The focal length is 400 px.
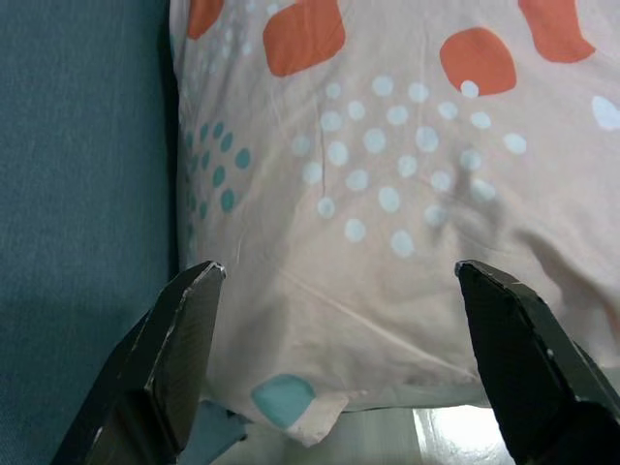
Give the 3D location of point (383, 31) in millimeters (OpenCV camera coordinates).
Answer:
(44, -133, 258)

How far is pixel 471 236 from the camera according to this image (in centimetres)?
21.6

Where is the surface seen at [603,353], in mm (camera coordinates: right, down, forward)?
(166, 68, 228)

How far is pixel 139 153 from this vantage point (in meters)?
0.32

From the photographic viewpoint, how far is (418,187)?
0.745ft

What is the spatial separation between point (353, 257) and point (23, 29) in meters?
0.21

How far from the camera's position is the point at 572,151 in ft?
0.74

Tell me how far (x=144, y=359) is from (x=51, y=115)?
201mm

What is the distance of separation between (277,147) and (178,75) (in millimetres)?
156

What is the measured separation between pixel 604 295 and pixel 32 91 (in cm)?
31.8

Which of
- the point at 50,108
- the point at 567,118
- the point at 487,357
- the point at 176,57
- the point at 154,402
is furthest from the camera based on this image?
the point at 176,57

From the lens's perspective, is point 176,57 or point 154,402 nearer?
point 154,402

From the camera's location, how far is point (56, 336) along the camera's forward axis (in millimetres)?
196

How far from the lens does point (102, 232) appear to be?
0.817ft

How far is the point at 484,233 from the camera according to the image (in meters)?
0.21

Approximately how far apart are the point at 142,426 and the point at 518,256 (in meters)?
0.20

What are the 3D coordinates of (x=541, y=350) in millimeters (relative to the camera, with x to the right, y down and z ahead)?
(42, 22, 73)

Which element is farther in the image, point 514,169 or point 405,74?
point 405,74

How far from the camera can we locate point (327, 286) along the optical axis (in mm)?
226

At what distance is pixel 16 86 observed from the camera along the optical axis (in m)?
0.19

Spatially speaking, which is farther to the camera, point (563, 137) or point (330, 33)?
point (330, 33)

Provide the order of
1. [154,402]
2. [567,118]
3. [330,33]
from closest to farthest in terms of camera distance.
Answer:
1. [154,402]
2. [567,118]
3. [330,33]

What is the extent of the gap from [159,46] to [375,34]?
0.24 metres
